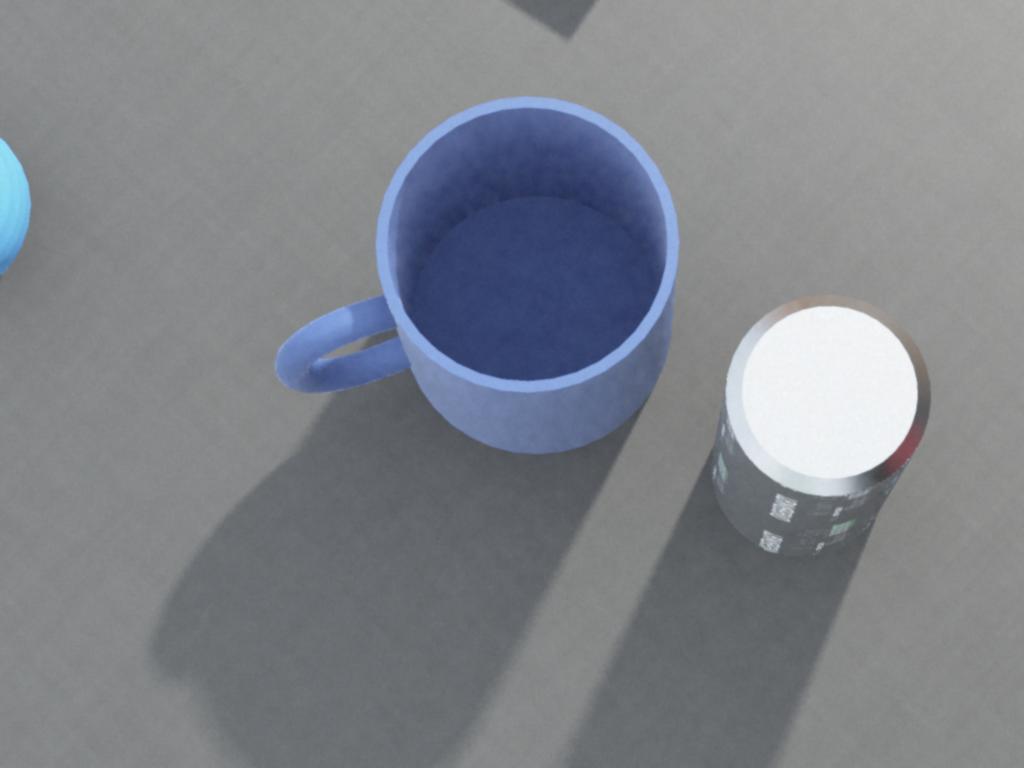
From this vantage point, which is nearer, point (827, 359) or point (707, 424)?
point (827, 359)

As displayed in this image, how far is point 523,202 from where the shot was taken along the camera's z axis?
93.7 cm

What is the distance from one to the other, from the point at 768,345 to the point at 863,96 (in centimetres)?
17.4

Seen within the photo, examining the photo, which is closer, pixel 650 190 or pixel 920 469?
pixel 650 190

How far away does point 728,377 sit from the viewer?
797mm

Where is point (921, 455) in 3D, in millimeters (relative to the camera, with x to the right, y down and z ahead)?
(123, 21, 923)

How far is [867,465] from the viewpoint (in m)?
0.787

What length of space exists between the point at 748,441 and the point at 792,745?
150 millimetres

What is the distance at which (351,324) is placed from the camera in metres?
0.842

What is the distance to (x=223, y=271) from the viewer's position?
940 mm

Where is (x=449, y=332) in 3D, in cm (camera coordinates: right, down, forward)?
(-1.9, -1.6, 93.0)

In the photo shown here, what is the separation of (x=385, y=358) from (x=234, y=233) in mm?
73

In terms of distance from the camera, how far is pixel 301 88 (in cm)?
95.0

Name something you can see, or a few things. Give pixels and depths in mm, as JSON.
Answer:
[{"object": "mug", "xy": [514, 279], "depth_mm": 932}]

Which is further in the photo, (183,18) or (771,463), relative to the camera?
(183,18)

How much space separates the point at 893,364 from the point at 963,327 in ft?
0.469

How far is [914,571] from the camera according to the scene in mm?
916

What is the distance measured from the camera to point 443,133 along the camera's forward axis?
0.837m
